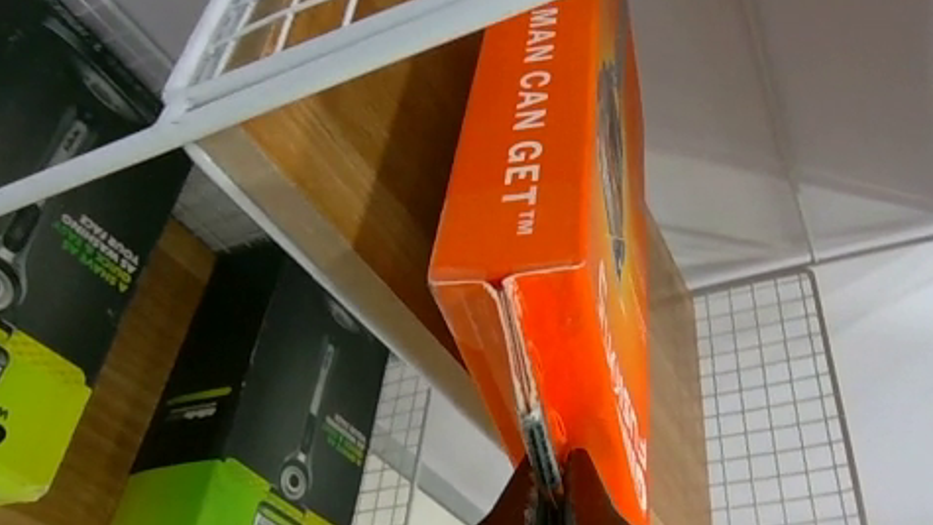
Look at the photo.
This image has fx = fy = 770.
> To narrow the gap between the orange pack located at (537,264) and the green-and-black Gillette pack located at (244,484) by nudging only the green-and-black Gillette pack located at (244,484), which side of the green-and-black Gillette pack located at (244,484) do you touch, left or right, in the camera's view?
left
> To approach the green-and-black Gillette pack located at (244,484) from its side facing away from the gripper, should you come in from the right or left, in the camera's view?
left
> A caption banner slides in from one edge of the photo. From which edge, top or bottom, must it come to cover the green-and-black Gillette pack located at (244,484) before the orange pack located at (537,264)?
bottom
> Sorting the orange pack located at (537,264) and the green-and-black Gillette pack located at (244,484) by pixel row counted from the top, largest first, which ends up first in the list: the green-and-black Gillette pack located at (244,484) or the orange pack located at (537,264)?
the green-and-black Gillette pack
> To make the orange pack located at (537,264) as far from the camera as the green-and-black Gillette pack located at (244,484), which way would the orange pack located at (537,264) need to move, toward the camera or away from the camera?
away from the camera
